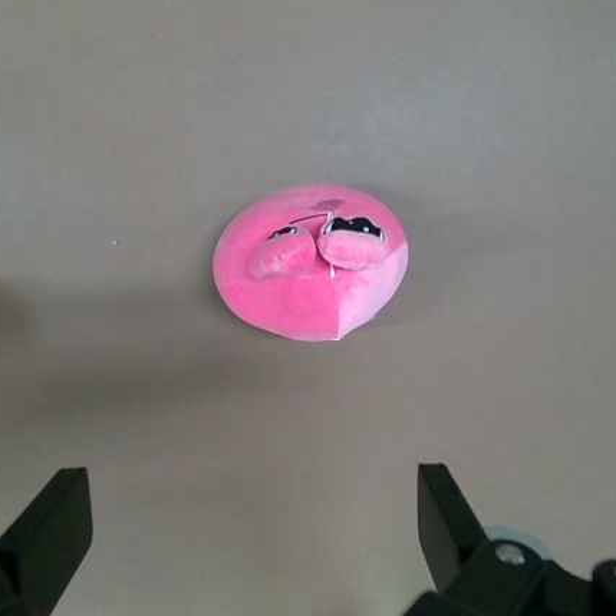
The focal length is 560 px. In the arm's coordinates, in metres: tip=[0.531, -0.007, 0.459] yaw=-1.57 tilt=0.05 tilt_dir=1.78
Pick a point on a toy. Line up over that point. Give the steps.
Toy: at (309, 260)
Going straight down, the gripper lands at: (292, 296)
Error right in the picture ≈ 0.016 m
Error up in the picture ≈ 0.036 m
Picture right, in the arm's axes = (cos(yaw), sin(yaw)) = (cos(-1.57), sin(-1.57)) = (0.001, -1.000)
Picture up, in the arm's axes = (-sin(yaw), cos(yaw)) = (1.000, 0.001)
Move = error right * picture right + error up * picture up = 0.016 * (0.001, -1.000) + 0.036 * (1.000, 0.001) = (0.036, -0.016) m
New position = tip + move = (0.531, -0.007) + (0.036, -0.016) = (0.567, -0.023) m
Distance to move = sqrt(0.036^2 + (-0.016)^2) = 0.039 m
Lined up before moving (within 0.02 m)? 0.039 >= 0.02, so no
